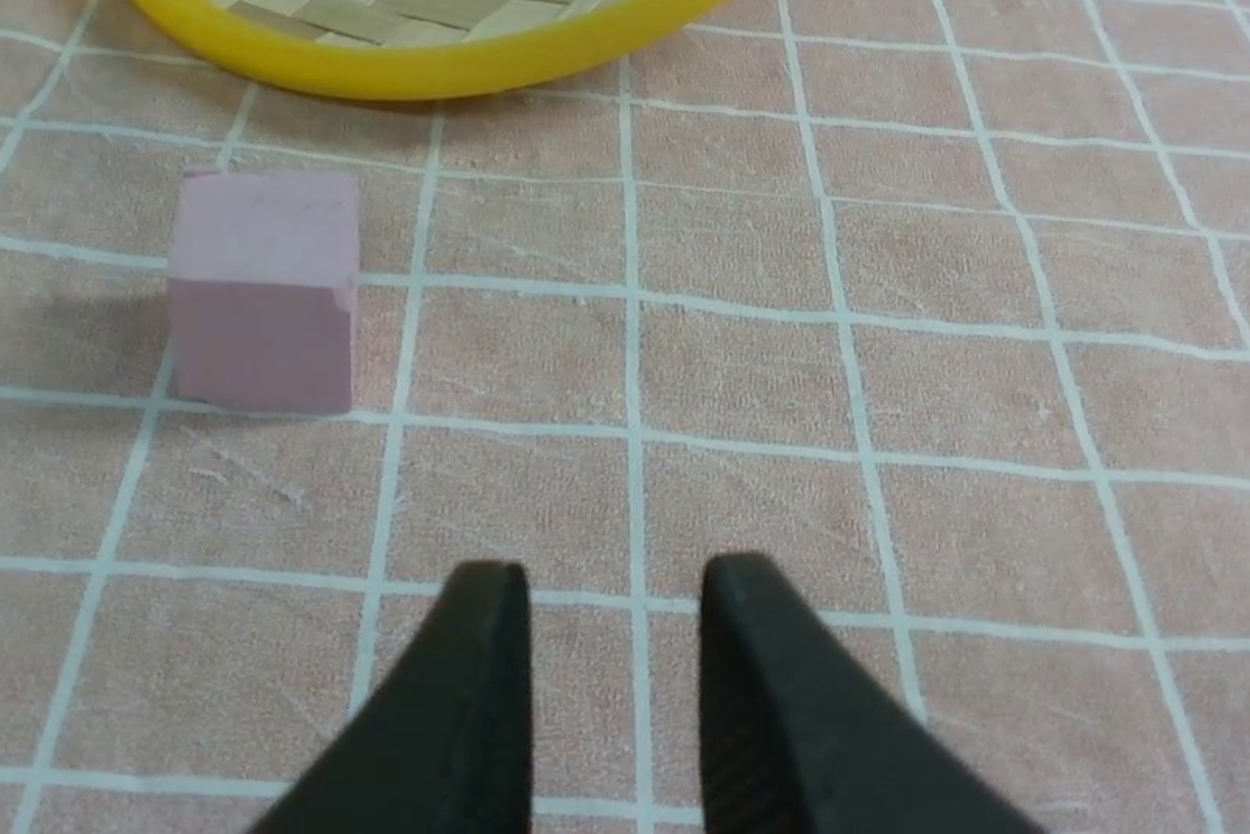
distance camera to the pink cube: 27.0cm
the pink cube span across: 3.4cm
